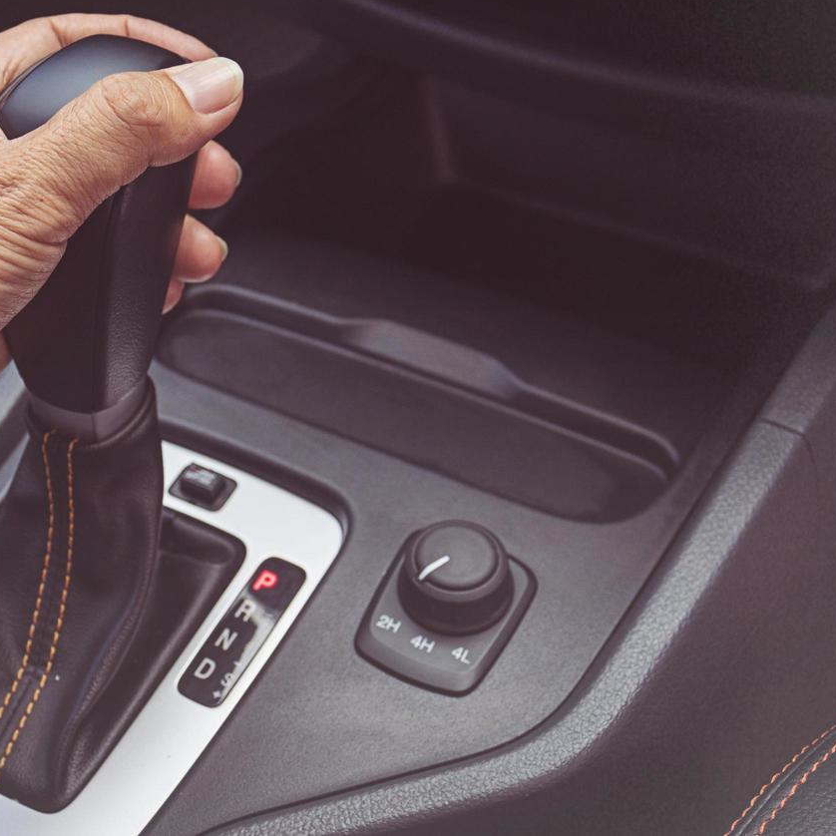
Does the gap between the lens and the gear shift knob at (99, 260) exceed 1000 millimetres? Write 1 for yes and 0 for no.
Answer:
0
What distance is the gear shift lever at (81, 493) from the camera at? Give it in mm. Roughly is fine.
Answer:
607 millimetres
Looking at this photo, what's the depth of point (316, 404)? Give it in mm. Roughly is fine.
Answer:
703 millimetres
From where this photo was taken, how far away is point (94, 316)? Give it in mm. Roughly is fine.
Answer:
581 millimetres
